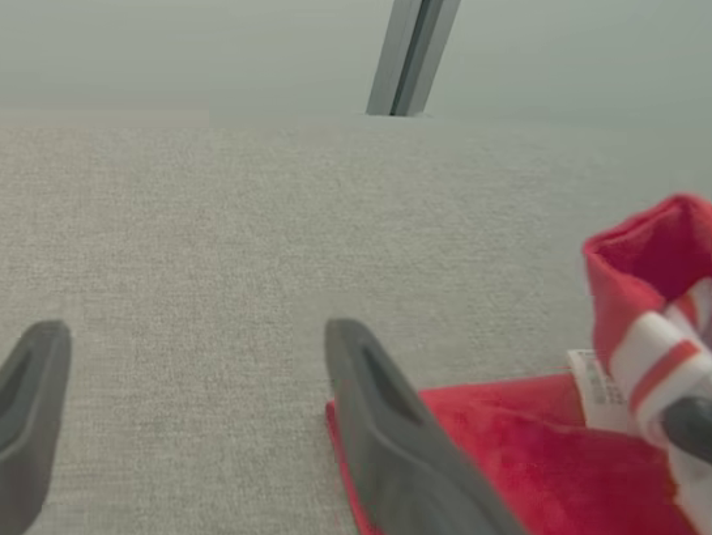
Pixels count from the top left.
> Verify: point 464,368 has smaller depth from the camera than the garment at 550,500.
No.
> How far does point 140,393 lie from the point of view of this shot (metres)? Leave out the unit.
0.20
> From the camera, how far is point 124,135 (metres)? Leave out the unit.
0.34
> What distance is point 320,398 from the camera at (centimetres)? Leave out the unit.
21
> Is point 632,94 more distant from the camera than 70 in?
No.
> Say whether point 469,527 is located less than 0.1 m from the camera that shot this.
Yes.
